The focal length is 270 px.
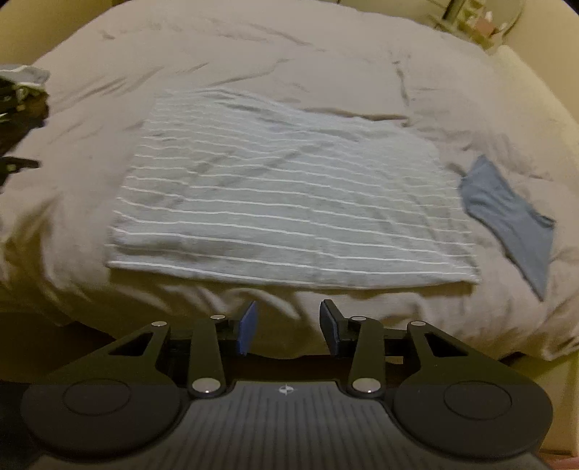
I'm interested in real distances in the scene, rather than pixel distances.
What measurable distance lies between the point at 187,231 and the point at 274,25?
0.703 metres

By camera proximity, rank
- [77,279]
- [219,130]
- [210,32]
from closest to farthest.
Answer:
[77,279], [219,130], [210,32]

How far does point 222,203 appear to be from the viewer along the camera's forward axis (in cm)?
30.9

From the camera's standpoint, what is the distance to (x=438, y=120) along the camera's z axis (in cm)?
51.6

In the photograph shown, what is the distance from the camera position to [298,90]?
18.16 inches

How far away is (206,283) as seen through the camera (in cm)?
28.2

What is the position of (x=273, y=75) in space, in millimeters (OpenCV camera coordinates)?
(-23, -354, 474)

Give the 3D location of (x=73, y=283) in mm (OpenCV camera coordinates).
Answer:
(-272, 49, 263)

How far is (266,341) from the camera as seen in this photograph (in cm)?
32.2

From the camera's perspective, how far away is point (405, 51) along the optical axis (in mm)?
646

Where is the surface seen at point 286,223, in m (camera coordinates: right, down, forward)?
(0.002, -0.027, 0.319)

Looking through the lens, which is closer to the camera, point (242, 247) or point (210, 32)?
point (242, 247)

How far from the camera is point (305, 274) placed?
302 mm

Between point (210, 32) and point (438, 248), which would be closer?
point (438, 248)

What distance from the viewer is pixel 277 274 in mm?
295

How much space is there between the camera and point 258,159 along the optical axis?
0.351 meters

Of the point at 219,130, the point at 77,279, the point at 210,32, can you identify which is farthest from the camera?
the point at 210,32

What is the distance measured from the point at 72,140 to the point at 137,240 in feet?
0.837

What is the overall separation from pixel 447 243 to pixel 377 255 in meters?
0.132

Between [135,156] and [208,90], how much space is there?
0.628 feet

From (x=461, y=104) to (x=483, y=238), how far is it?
16.10 inches

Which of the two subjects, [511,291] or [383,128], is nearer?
[511,291]

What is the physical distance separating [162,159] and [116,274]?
16.4cm
